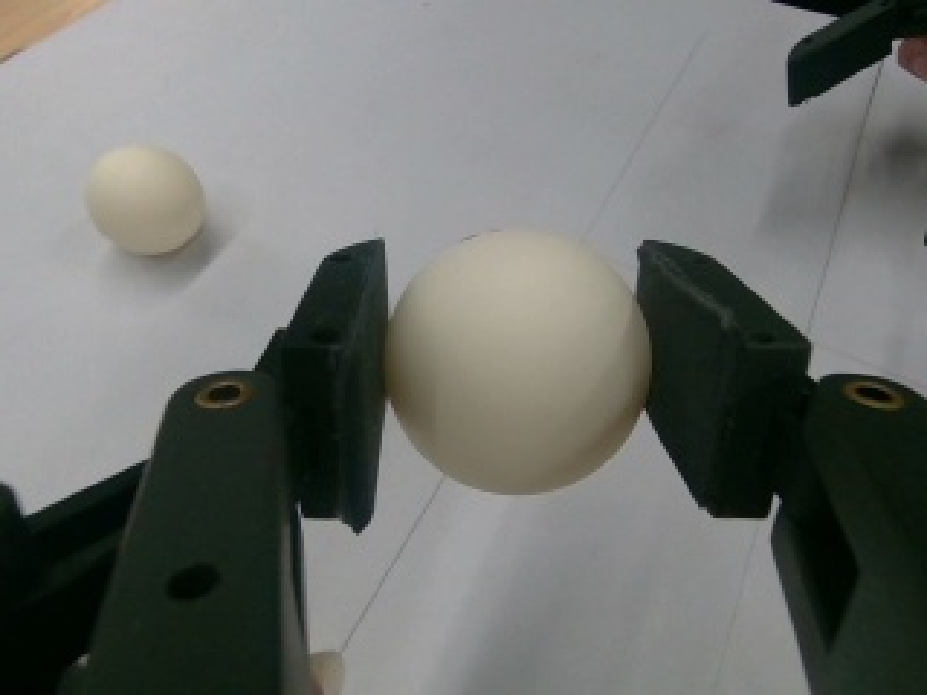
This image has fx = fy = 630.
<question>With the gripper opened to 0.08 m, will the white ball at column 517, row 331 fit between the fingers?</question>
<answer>yes</answer>
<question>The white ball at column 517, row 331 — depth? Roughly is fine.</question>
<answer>0.10 m.</answer>
